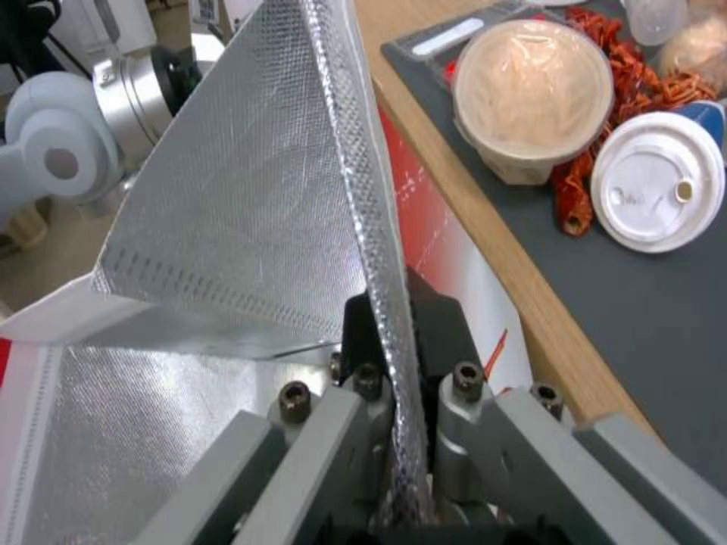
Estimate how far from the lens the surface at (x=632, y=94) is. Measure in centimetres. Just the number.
40
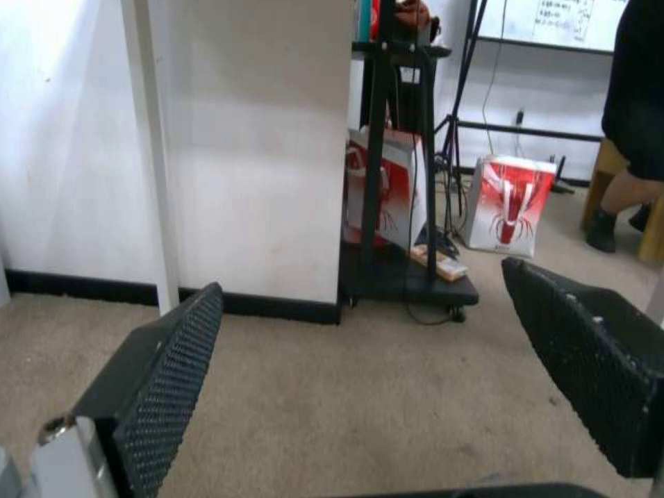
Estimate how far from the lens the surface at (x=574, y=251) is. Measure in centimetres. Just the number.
159
